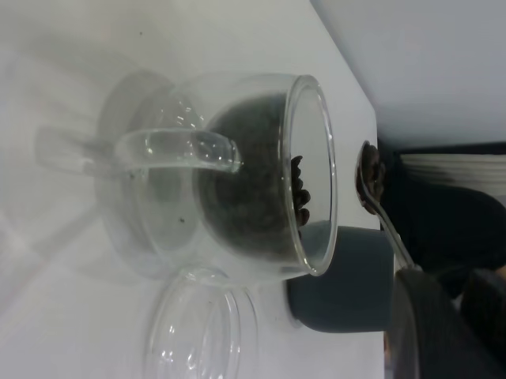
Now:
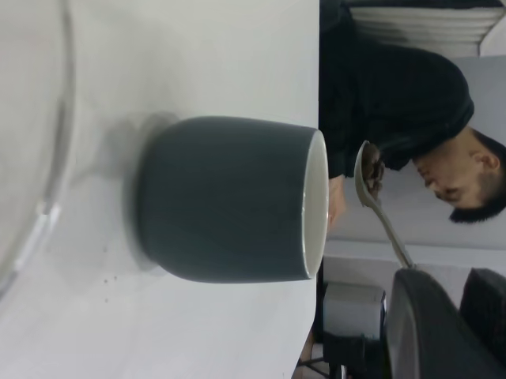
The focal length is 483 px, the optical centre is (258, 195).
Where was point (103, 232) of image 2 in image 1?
[273, 290]
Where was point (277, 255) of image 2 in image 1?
[377, 307]
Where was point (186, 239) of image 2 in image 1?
[319, 298]
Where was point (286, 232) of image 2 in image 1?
[383, 291]
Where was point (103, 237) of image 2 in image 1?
[273, 292]
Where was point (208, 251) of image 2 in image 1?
[333, 305]
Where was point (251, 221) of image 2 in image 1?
[361, 285]
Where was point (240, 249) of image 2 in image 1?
[354, 303]
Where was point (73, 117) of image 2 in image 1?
hidden
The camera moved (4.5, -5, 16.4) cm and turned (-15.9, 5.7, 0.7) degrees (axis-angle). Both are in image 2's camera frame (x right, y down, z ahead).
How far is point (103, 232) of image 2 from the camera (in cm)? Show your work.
In image 1: (273, 290)
Lens distortion: small
Corrected for the turn = (273, 290) rotated by (15.9, -5.7, -0.7) degrees = (225, 155)
Shift in x = 225 - 103 = 122 px
Pixels from centre = 225 - 258 = -33 px
Depth = (focal length * move right - pixels from centre * move ahead) / shift = (483 * 4.5 - (-33) * 16.4) / 122 = (2173.5 - (-541.2)) / 122 = 2714.7 / 122 = 22.3 cm
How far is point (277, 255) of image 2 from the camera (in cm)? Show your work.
In image 1: (377, 307)
Lens distortion: small
Corrected for the turn = (377, 307) rotated by (15.9, -5.7, -0.7) degrees = (325, 169)
Shift in y = 169 - 255 = -86 px
Pixels from centre = 169 - 195 = -26 px
Depth = (focal length * move down - pixels from centre * move ahead) / shift = (483 * (-5) - (-26) * 16.4) / (-86) = (-2415 - (-426.4)) / (-86) = -1988.6 / (-86) = 23.1 cm
